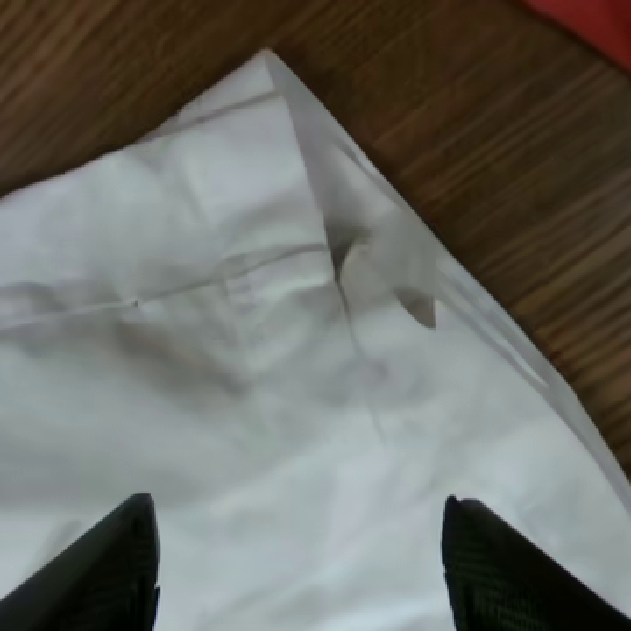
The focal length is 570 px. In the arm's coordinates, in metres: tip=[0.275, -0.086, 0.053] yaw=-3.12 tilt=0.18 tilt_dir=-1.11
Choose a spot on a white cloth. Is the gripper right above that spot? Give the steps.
White cloth: pixel (191, 326)
Where the gripper would land: (333, 379)
Offset right in the picture: about -0.039 m
Offset up in the picture: about 0.014 m
Picture right, in the arm's axes = (cos(yaw), sin(yaw)) = (cos(-3.12), sin(-3.12)) = (-1.000, -0.022)
Picture up, in the arm's axes = (-sin(yaw), cos(yaw)) = (0.022, -1.000)
Move = offset right * picture right + offset up * picture up = -0.039 * (-1.000, -0.022) + 0.014 * (0.022, -1.000) = (0.039, -0.013) m
Target = tip + move = (0.275, -0.086) + (0.039, -0.013) = (0.314, -0.099) m
Distance to move = sqrt(0.039^2 + (-0.013)^2) = 0.041 m
Lined up (within 0.02 m)? 0.041 >= 0.02, so no
